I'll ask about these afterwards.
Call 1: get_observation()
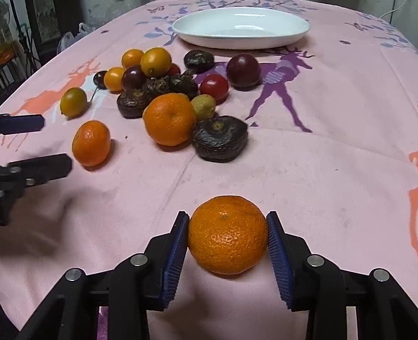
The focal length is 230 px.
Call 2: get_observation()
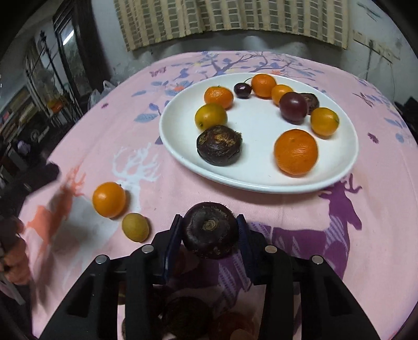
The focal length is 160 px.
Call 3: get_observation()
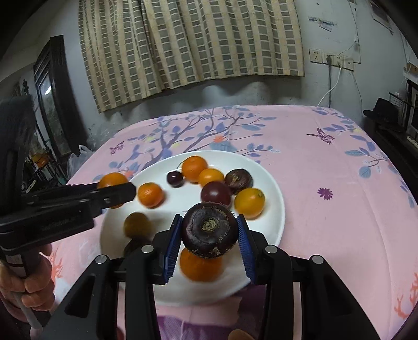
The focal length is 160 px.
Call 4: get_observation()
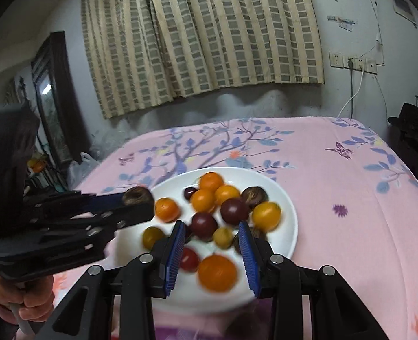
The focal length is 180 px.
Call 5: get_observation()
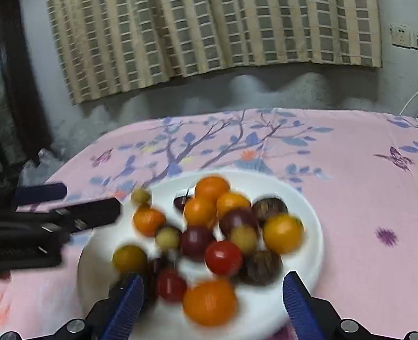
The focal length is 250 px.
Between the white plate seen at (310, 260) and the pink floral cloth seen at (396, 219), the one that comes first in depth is the white plate.
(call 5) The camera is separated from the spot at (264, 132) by 48 cm.
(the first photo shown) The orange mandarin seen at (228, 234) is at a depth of 10 cm.
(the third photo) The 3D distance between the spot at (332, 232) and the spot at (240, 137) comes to 27 cm.
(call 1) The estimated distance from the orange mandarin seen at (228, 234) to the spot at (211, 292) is 4 cm.
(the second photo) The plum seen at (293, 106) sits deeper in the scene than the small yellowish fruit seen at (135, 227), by 4 cm.
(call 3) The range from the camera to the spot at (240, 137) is 36 cm.
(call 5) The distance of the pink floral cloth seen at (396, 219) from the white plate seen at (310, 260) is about 14 cm.
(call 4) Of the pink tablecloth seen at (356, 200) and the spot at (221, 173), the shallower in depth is the pink tablecloth seen at (356, 200).
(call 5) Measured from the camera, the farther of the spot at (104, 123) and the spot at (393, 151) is the spot at (104, 123).
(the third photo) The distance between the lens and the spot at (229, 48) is 62 cm.
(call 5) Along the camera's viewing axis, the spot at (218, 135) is 51 cm out.
